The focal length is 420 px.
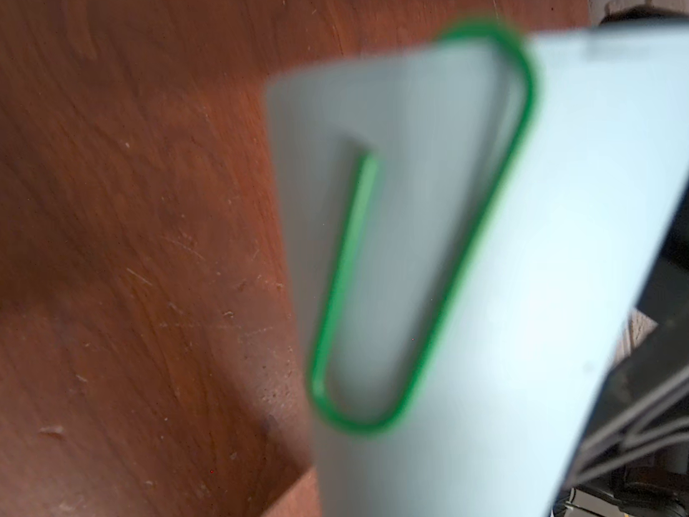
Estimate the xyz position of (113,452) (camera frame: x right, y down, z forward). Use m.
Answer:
(-0.081, 0.066, 0.159)

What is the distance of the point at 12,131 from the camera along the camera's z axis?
145 millimetres

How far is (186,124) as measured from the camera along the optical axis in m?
0.177

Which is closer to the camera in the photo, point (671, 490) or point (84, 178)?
point (84, 178)

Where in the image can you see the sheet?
(488, 354)

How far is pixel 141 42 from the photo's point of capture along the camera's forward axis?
16.8cm

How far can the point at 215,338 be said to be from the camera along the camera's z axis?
18.3 centimetres

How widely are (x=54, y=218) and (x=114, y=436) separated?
0.239 feet

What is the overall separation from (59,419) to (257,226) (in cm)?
9.6

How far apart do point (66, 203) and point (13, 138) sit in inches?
0.83

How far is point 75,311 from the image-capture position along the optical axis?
0.502 ft

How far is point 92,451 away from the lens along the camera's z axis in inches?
6.09

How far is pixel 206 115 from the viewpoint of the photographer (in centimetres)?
18.3

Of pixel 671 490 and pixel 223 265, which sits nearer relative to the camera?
pixel 223 265

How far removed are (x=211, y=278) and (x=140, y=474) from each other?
0.073m

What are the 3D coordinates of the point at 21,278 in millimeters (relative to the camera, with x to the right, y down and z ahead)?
(-99, 6, 145)

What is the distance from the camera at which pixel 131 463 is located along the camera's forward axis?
162 mm

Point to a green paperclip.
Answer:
[455,285]

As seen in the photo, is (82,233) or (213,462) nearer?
(82,233)
